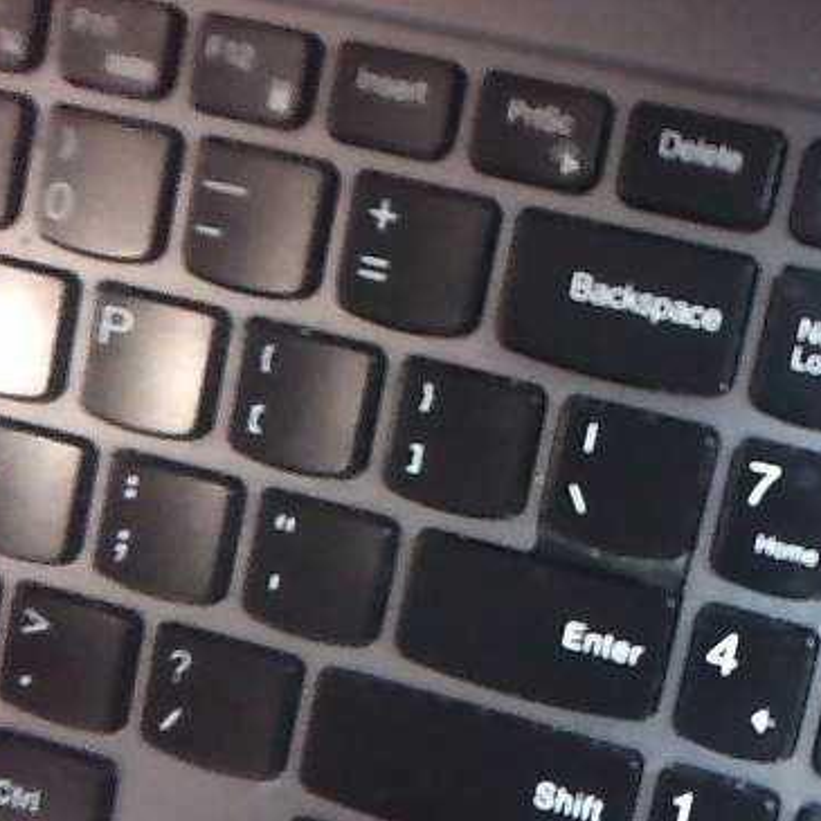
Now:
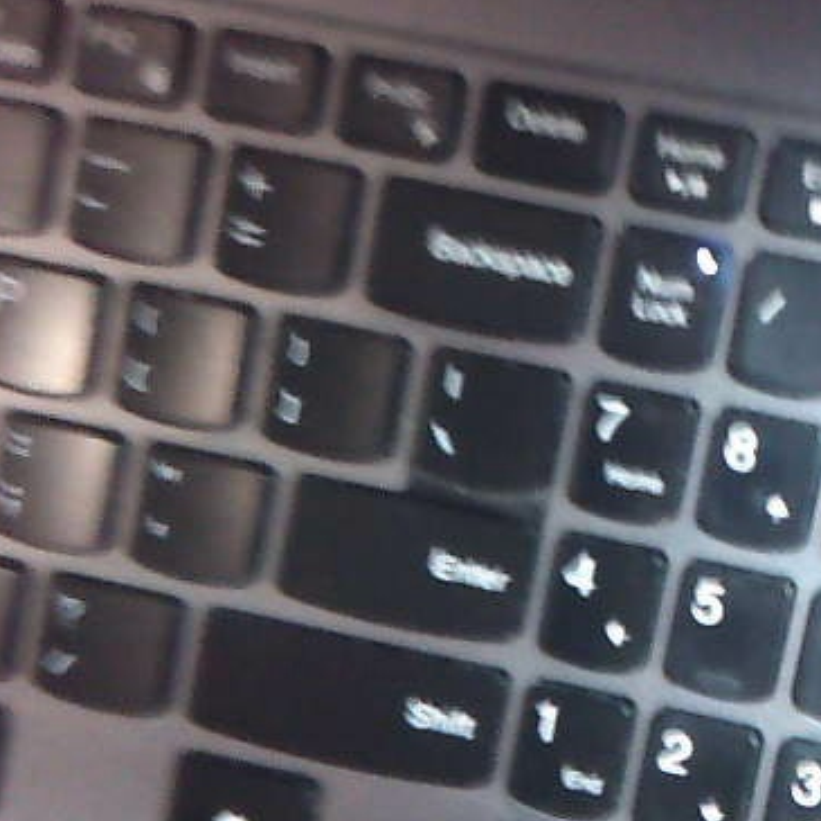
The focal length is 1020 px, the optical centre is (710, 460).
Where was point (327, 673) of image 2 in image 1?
[445, 743]
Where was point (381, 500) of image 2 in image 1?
[508, 560]
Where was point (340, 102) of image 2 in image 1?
[475, 126]
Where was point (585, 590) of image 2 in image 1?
[727, 669]
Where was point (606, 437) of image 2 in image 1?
[755, 501]
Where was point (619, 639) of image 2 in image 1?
[764, 726]
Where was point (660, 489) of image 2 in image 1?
[814, 561]
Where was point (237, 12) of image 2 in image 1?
[365, 25]
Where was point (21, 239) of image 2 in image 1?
[131, 267]
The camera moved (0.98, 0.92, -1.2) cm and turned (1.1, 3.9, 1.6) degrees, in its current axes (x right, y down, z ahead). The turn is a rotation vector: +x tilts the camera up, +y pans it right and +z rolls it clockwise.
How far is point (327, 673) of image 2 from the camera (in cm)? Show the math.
In image 1: (445, 743)
Lens distortion: small
Corrected for the turn = (445, 743) rotated by (-1.1, -3.9, -1.6) degrees = (376, 779)
Shift in y = 779 - 673 = 106 px
Pixels from centre = 779 - 460 = 319 px
Depth = (focal length * move down - pixels from centre * move ahead) / shift = (1020 * 0.92 - 319 * (-1.2)) / 106 = (938.4 - (-382.8)) / 106 = 1321.2 / 106 = 12.5 cm
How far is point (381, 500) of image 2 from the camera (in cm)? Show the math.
In image 1: (508, 560)
Lens distortion: small
Corrected for the turn = (508, 560) rotated by (-1.1, -3.9, -1.6) degrees = (437, 588)
Shift in y = 588 - 500 = 88 px
Pixels from centre = 588 - 460 = 128 px
Depth = (focal length * move down - pixels from centre * move ahead) / shift = (1020 * 0.92 - 128 * (-1.2)) / 88 = (938.4 - (-153.6)) / 88 = 1092 / 88 = 12.4 cm
